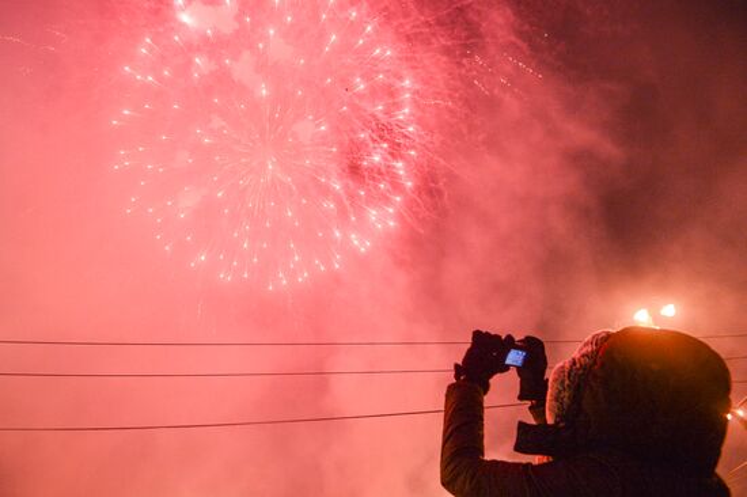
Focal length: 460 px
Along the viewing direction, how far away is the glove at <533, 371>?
Looks like 104.8 cm.
